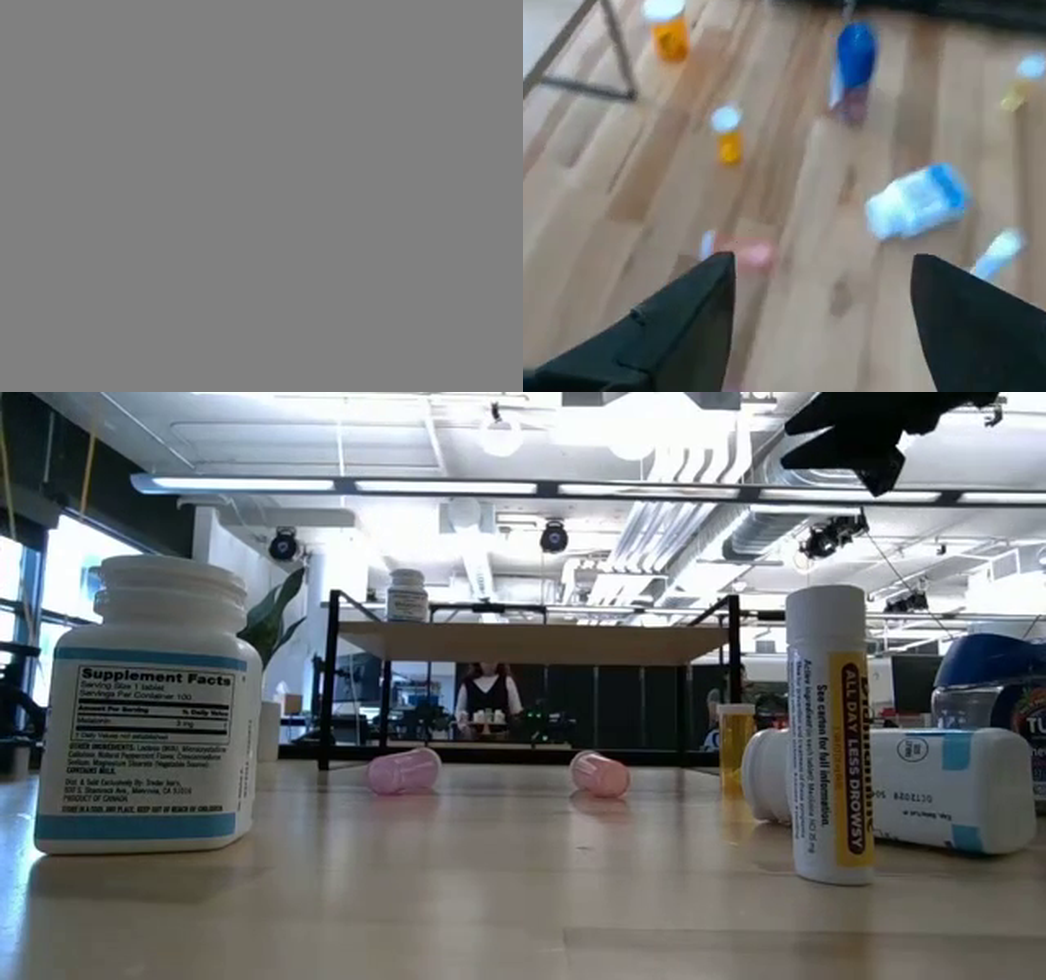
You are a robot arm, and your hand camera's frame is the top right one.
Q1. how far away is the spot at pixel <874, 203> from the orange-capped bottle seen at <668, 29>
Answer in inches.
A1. 11.9 in

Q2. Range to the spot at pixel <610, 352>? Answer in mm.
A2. 62 mm

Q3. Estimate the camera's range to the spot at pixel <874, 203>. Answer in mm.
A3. 451 mm

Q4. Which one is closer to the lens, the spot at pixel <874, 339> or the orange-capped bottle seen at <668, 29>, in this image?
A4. The spot at pixel <874, 339>

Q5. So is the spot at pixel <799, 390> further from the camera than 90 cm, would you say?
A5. No

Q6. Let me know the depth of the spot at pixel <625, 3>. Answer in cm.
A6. 63.7 cm

